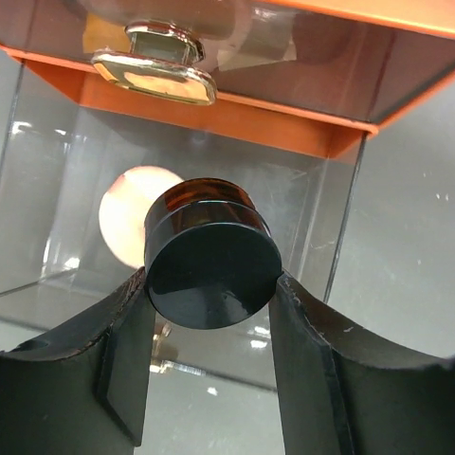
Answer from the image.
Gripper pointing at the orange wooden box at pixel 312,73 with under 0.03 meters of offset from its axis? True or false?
false
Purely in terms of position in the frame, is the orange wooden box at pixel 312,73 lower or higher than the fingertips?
higher
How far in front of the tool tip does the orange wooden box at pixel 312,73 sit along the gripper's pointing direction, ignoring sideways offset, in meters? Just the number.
0.030
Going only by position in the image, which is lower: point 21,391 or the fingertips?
point 21,391
